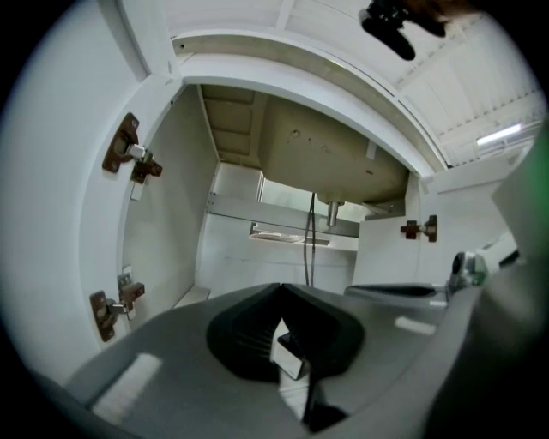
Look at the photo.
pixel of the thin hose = (308,249)
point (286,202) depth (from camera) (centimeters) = 77.6
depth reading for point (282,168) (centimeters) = 35.4
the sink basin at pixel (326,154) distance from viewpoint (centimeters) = 25.9
